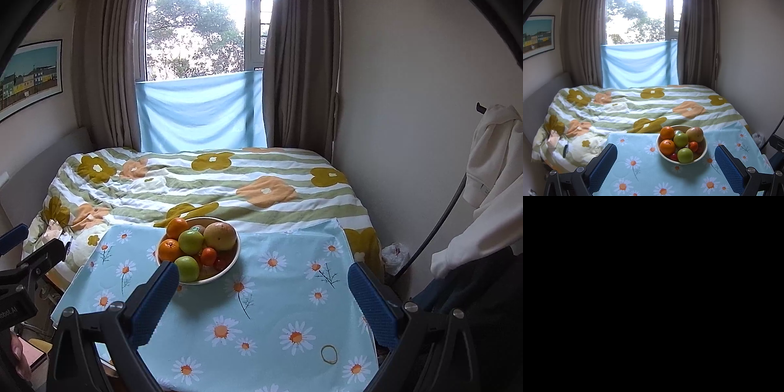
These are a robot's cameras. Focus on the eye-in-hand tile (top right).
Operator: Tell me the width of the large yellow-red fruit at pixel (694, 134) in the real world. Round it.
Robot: It measures about 6 cm.
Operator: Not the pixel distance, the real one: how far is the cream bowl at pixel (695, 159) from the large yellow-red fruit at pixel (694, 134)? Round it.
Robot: 9 cm
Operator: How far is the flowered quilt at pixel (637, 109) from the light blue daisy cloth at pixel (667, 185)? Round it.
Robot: About 79 cm, straight-line.
